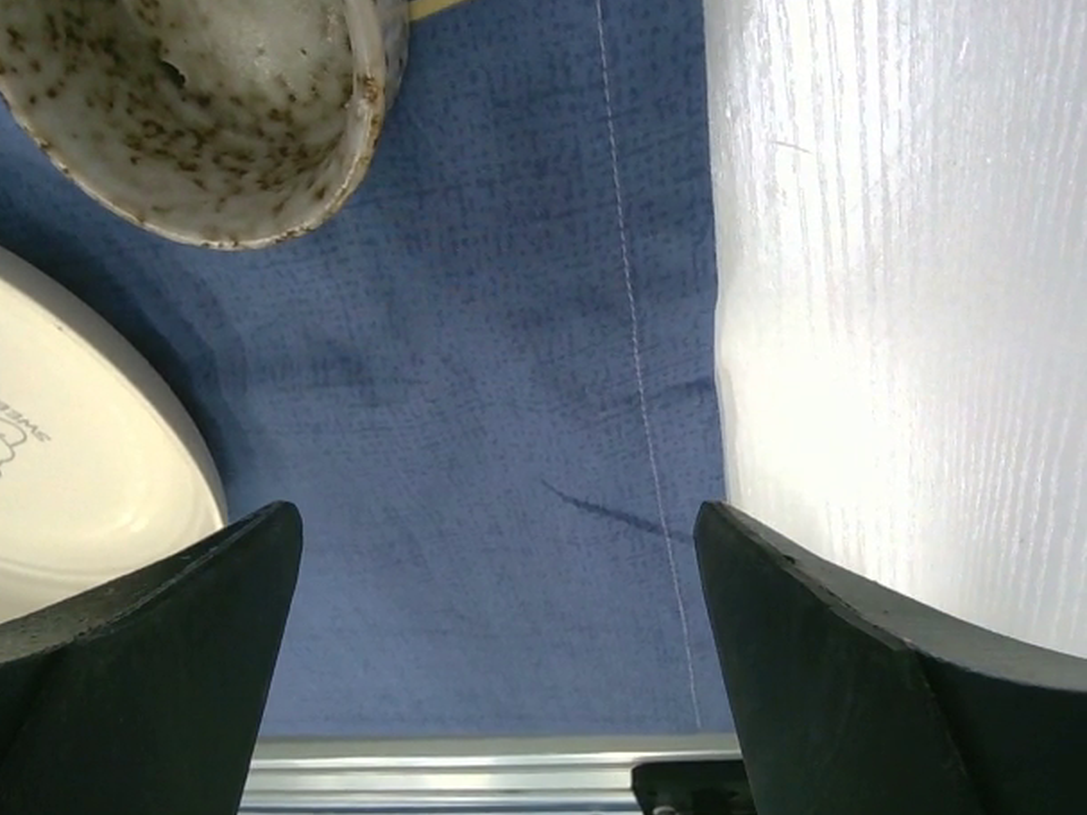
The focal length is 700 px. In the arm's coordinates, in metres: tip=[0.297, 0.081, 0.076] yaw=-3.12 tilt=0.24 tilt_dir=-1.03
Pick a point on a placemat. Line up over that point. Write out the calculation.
Placemat: pixel (479, 339)
Spot straight below the gripper: (522, 369)
Error right in the image ≈ -0.012 m
Error up in the image ≈ 0.009 m
Image right, in the arm's axes = (cos(yaw), sin(yaw)) = (cos(-3.12), sin(-3.12)) = (-1.000, -0.022)
Image up, in the arm's axes = (-sin(yaw), cos(yaw)) = (0.022, -1.000)
Move = error right * image right + error up * image up = -0.012 * (-1.000, -0.022) + 0.009 * (0.022, -1.000) = (0.012, -0.009) m
New position = tip + move = (0.297, 0.081) + (0.012, -0.009) = (0.309, 0.072) m
Length of the move = sqrt(0.012^2 + (-0.009)^2) = 0.015 m
Already lined up (within 0.02 m)? 0.015 < 0.02, so yes
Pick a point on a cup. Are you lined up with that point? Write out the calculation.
Cup: pixel (192, 88)
Spot straight below the gripper: (522, 369)
Error right in the image ≈ -0.075 m
Error up in the image ≈ 0.070 m
Image right, in the arm's axes = (cos(yaw), sin(yaw)) = (cos(-3.12), sin(-3.12)) = (-1.000, -0.022)
Image up, in the arm's axes = (-sin(yaw), cos(yaw)) = (0.022, -1.000)
Move = error right * image right + error up * image up = -0.075 * (-1.000, -0.022) + 0.070 * (0.022, -1.000) = (0.077, -0.068) m
New position = tip + move = (0.297, 0.081) + (0.077, -0.068) = (0.374, 0.013) m
Length of the move = sqrt(0.077^2 + (-0.068)^2) = 0.103 m
Lined up (within 0.02 m)? 0.103 >= 0.02, so no
